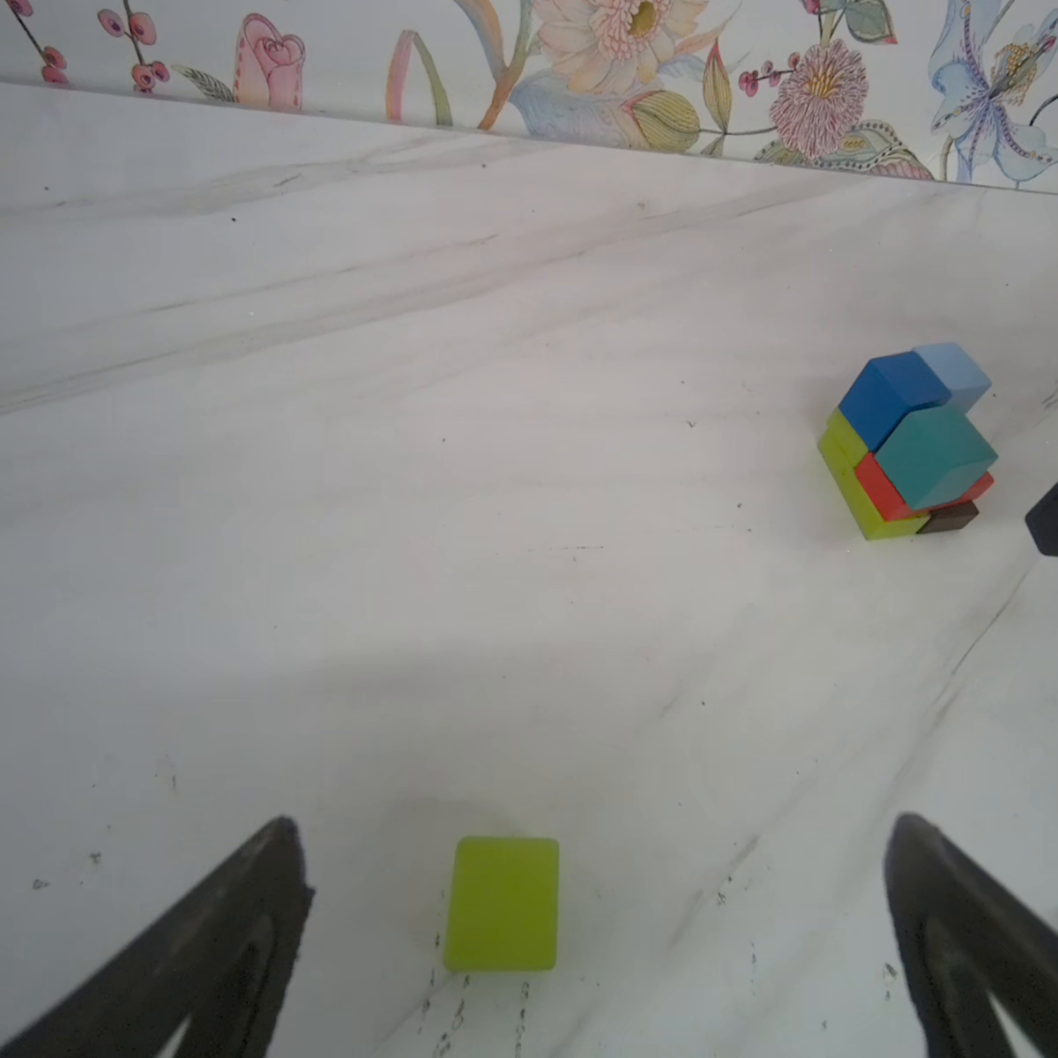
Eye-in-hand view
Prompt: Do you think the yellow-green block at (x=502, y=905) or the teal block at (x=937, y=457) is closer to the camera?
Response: Looks like the yellow-green block.

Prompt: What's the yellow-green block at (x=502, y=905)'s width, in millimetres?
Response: Best guess: 30 mm.

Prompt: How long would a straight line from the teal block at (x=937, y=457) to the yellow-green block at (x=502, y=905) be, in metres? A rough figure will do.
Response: Around 0.23 m.

